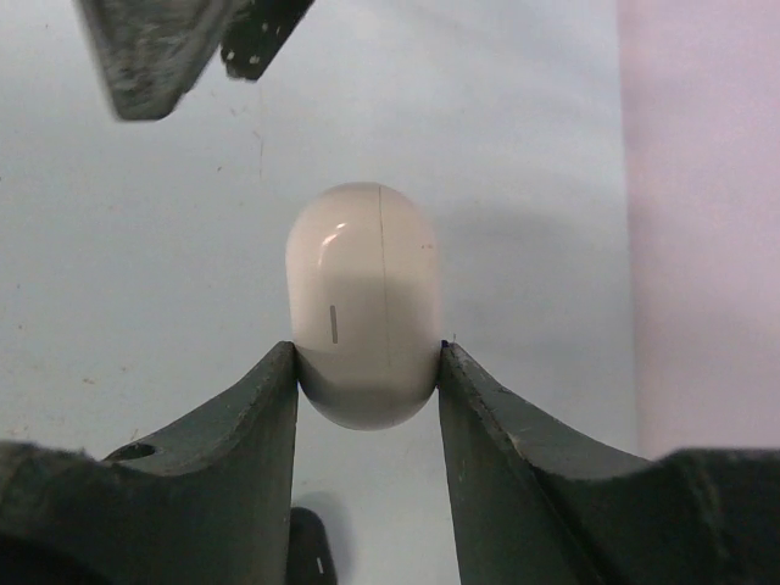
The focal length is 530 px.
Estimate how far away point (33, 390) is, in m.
0.259
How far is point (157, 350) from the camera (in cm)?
29.1
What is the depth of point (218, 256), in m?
0.313
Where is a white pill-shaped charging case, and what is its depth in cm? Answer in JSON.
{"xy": [361, 255], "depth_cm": 12.6}
